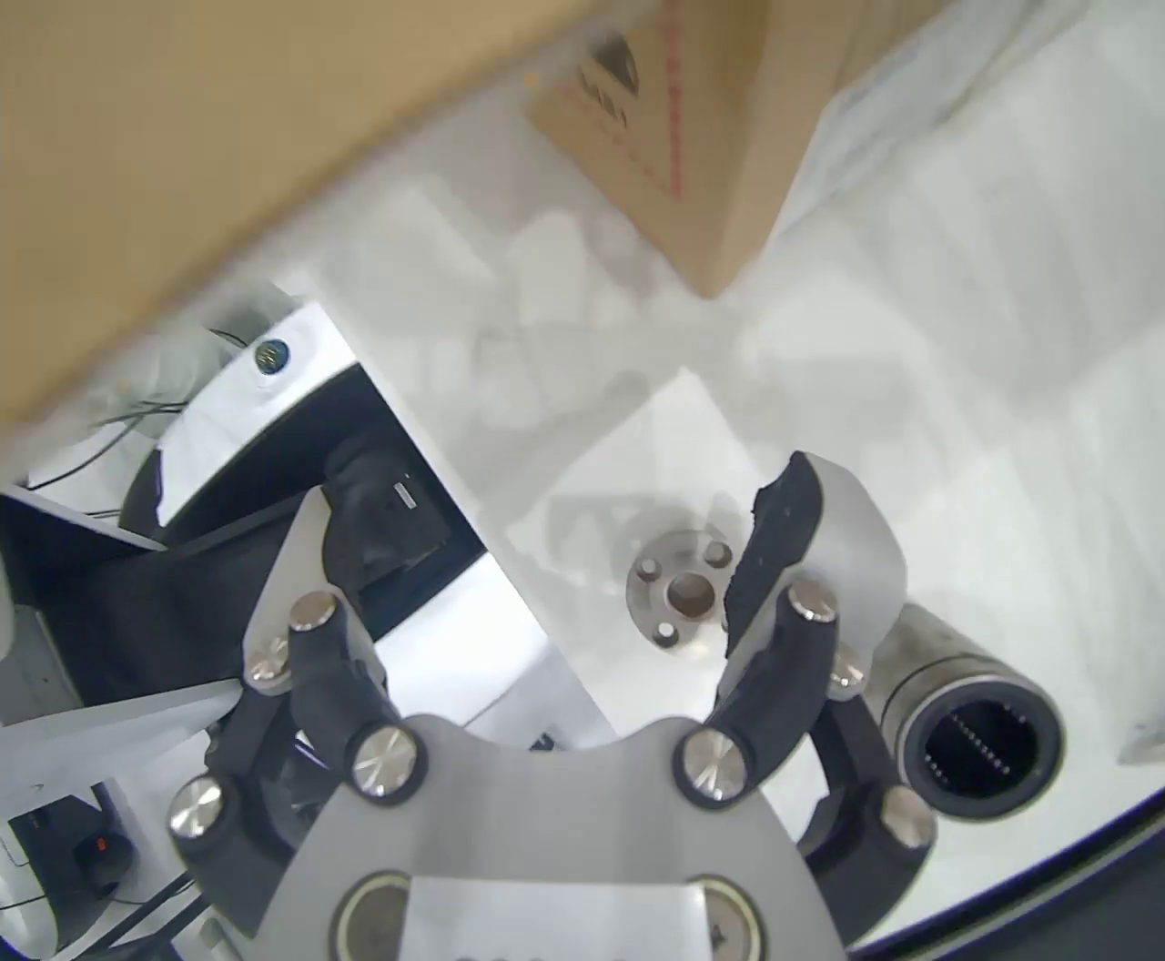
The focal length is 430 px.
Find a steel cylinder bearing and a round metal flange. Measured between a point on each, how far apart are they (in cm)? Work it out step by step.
Steel cylinder bearing: pixel (978, 719), depth ~ 12.8 cm
Round metal flange: pixel (676, 598), depth ~ 19.4 cm
Difference across the image ~ 9.1 cm
Depth difference = 19.4 - 12.8 = 6.6 cm
Straight-line distance = sqrt(difference across the image**2 + depth difference**2) = sqrt(9.1**2 + 6.6**2) = 11.2 cm
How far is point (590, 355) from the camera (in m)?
0.215
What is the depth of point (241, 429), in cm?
54.6
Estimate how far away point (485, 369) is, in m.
0.230
